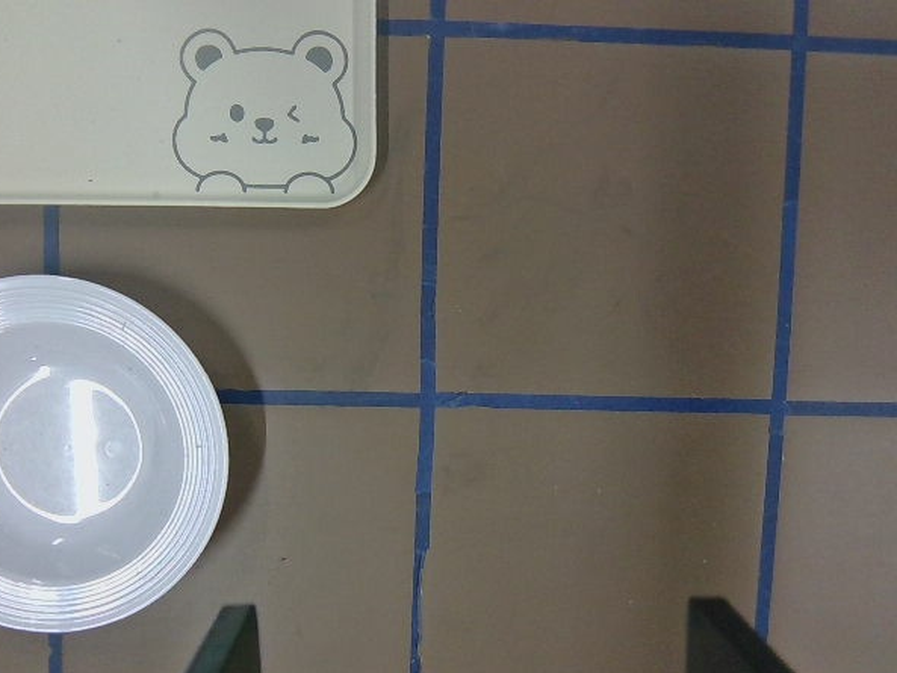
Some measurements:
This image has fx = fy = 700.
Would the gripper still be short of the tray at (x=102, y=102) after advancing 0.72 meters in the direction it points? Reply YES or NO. NO
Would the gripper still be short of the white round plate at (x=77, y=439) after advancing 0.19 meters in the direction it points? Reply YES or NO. YES
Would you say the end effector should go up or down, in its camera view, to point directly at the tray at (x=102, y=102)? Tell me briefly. Head up to aim at the tray at (x=102, y=102).
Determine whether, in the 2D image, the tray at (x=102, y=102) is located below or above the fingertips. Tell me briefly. The tray at (x=102, y=102) appears above the fingertips in the 2D image.
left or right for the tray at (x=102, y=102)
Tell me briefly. That's left.
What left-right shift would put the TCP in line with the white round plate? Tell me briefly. Approximately 0.234 meters left.
